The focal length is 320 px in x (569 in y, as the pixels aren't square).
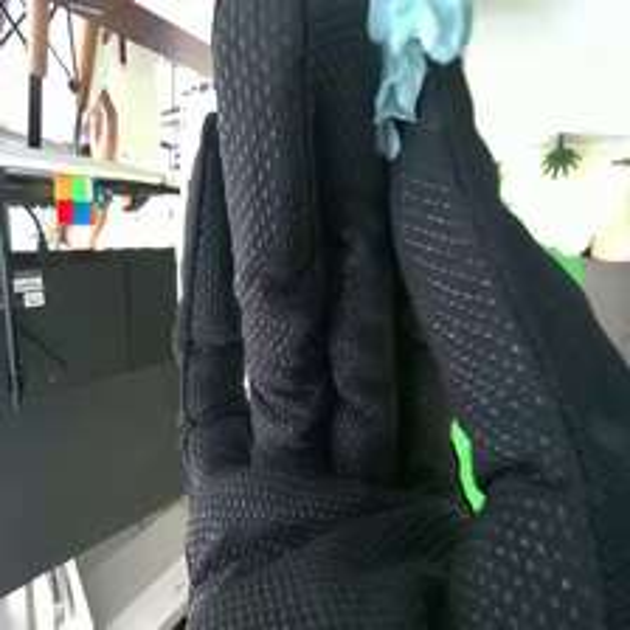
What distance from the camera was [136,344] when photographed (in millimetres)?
726

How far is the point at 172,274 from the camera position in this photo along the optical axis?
0.776m

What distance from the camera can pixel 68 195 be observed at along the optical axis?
0.561 m

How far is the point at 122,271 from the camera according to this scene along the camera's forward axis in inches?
27.59

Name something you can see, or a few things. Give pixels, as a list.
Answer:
- light blue flower (417, 35)

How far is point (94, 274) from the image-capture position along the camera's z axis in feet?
2.179

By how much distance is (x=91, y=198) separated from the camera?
58.5cm

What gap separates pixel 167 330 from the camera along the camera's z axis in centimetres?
77.3
